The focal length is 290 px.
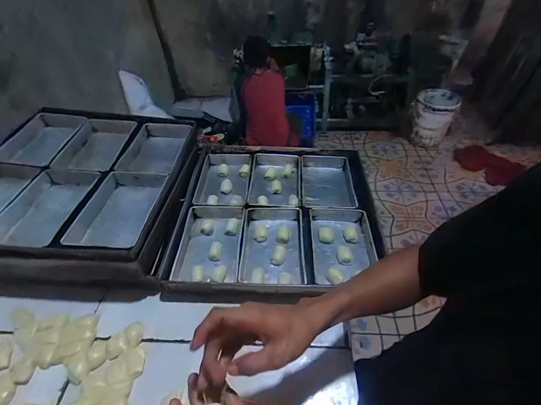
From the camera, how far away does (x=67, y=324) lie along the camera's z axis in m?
0.560

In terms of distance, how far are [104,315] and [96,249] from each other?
0.509 ft

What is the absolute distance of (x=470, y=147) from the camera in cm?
236.9

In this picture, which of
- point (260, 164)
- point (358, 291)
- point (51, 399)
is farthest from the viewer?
point (260, 164)

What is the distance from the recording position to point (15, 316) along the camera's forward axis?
565 mm

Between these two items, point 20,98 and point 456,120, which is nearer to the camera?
point 20,98

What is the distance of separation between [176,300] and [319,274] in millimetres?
316

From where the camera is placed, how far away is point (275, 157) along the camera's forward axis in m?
0.891

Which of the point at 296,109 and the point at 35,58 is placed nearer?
the point at 35,58

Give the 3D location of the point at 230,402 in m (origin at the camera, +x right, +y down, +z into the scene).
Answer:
(-0.045, 0.225, 0.326)

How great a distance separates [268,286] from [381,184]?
1.845 metres

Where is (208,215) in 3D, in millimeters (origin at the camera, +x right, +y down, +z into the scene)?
(-161, 34, 751)

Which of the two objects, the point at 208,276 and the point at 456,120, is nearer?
the point at 208,276

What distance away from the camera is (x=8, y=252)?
0.531m

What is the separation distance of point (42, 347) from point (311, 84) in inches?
99.50

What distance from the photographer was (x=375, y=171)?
7.483 feet

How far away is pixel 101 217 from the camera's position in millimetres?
624

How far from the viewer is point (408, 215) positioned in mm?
1978

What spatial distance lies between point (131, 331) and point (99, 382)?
0.088m

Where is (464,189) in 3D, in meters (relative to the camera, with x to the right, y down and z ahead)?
(1.420, -0.097, 2.126)

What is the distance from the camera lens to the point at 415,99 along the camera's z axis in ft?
8.216

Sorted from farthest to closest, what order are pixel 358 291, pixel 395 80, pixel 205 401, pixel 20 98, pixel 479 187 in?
pixel 395 80, pixel 479 187, pixel 20 98, pixel 358 291, pixel 205 401

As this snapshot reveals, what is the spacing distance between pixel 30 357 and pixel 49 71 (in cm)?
154.9
